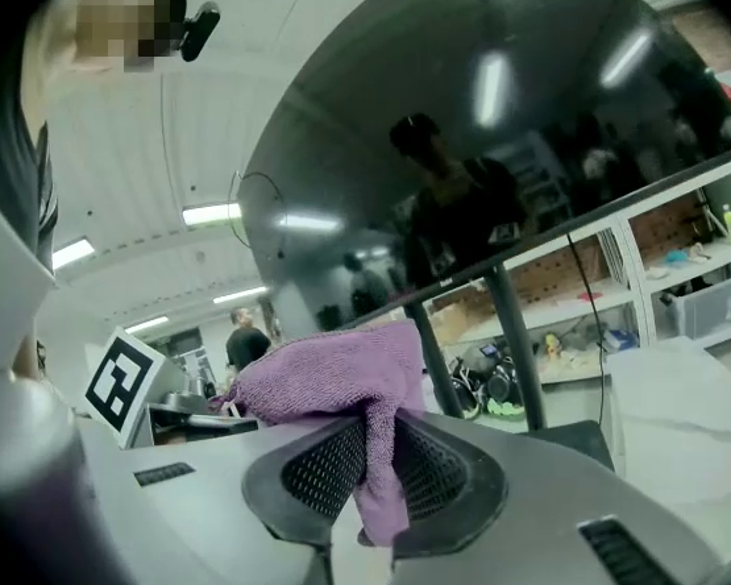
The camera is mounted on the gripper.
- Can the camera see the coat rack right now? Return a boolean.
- False
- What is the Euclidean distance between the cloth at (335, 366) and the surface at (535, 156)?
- About 32.2 cm.
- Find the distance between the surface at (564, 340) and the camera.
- About 107.4 cm.
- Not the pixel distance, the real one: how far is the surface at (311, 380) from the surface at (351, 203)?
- About 36.9 cm.
